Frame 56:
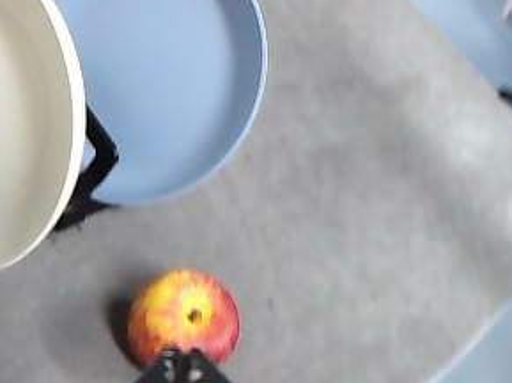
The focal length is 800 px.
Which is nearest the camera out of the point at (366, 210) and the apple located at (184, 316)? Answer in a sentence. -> Comparing the point at (366, 210) with the apple located at (184, 316), the nearer to the camera is the apple located at (184, 316).
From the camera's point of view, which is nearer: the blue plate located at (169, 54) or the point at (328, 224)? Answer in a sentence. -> From the camera's viewpoint, the closer of the blue plate located at (169, 54) and the point at (328, 224) is the blue plate located at (169, 54).
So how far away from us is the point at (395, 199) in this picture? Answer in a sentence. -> The point at (395, 199) lies at roughly 79.2 cm from the camera.
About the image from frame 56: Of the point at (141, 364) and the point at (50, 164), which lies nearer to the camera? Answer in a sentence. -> Between the point at (141, 364) and the point at (50, 164), the lens is nearest to the point at (50, 164).
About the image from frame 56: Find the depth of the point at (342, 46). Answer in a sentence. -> Measured from the camera, the point at (342, 46) is 89.5 cm away.
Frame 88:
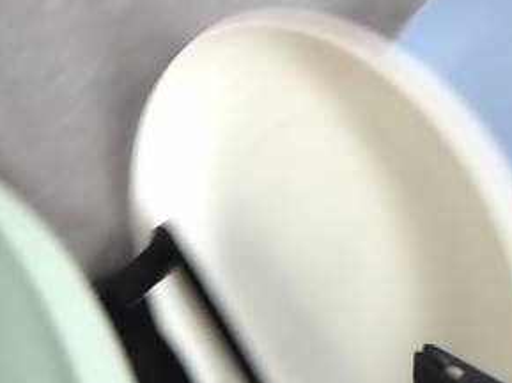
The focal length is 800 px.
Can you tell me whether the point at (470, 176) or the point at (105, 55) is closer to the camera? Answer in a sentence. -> The nearer to the camera, of the point at (470, 176) and the point at (105, 55), is the point at (470, 176).
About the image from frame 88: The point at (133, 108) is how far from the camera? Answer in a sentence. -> The distance from the camera to the point at (133, 108) is 44.9 cm.
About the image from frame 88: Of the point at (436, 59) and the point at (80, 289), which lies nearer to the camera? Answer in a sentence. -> Of the point at (80, 289) and the point at (436, 59), the one nearer the lens is the point at (80, 289).
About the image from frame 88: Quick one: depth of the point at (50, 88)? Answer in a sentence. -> The camera is separated from the point at (50, 88) by 44.1 cm.
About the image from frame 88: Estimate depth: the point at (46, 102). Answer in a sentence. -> The point at (46, 102) has a depth from the camera of 43.7 cm.
